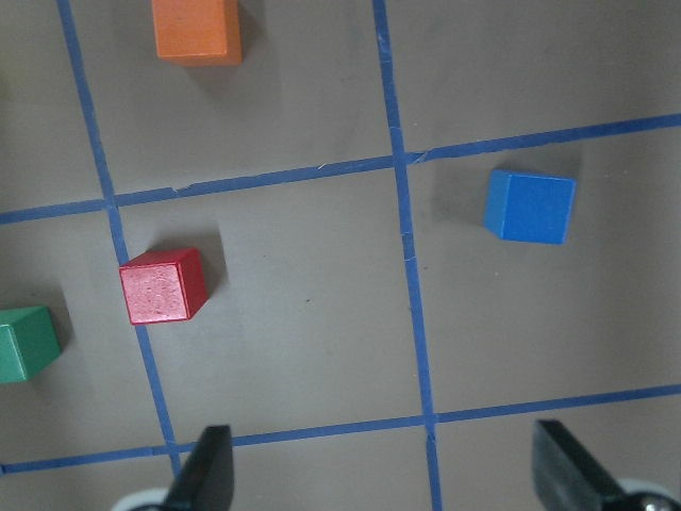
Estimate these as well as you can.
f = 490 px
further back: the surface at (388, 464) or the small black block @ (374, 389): Not in the image
blue block pixel: (530, 208)
